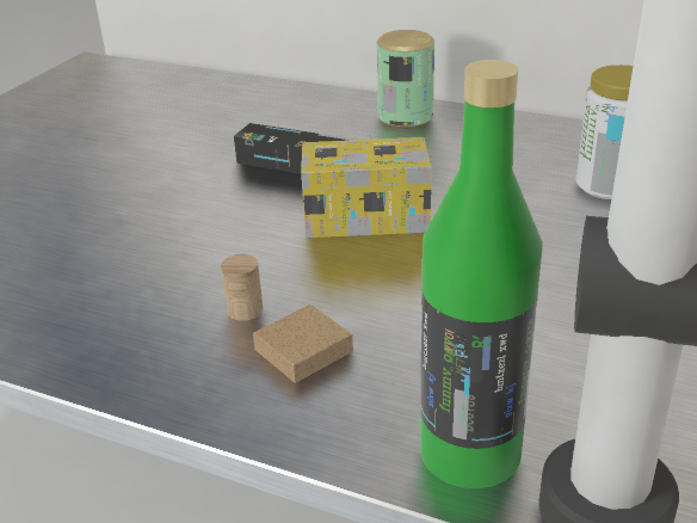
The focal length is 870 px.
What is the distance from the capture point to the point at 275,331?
0.755 m

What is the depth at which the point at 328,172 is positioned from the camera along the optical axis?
0.878 metres

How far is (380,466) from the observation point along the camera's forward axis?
646mm

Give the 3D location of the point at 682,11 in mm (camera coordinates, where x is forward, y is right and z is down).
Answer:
(364, 140, -105)

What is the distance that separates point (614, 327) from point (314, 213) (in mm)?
470

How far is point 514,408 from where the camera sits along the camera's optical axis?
0.594 metres

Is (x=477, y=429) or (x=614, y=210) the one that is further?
(x=477, y=429)

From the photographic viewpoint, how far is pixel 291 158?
1.035m

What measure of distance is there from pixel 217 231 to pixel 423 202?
0.224m

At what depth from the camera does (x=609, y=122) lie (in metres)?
0.913

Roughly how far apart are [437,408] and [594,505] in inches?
4.70

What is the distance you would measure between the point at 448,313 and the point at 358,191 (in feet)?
1.186

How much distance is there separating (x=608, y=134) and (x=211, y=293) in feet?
1.467

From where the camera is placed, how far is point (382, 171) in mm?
879

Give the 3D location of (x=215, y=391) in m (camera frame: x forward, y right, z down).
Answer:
(0.723, -0.111, 0.108)

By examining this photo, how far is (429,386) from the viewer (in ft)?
1.962

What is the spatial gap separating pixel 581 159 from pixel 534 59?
28.7cm

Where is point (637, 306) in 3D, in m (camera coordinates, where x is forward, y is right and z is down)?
(0.465, 0.155, 0.024)

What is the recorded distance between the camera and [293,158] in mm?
1035
